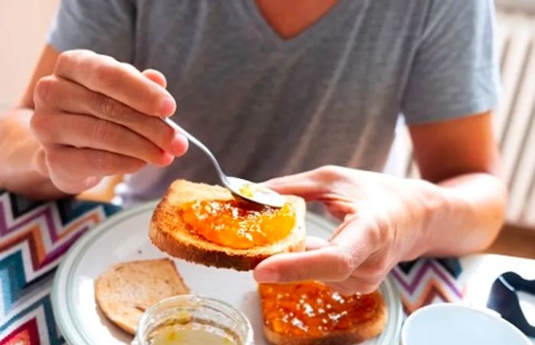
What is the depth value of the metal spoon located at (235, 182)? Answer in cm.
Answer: That's 70.2 centimetres.
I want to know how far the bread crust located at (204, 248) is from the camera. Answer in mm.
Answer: Estimated at 625 millimetres.
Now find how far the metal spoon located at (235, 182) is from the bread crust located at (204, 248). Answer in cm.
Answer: It comes to 8.7 centimetres.
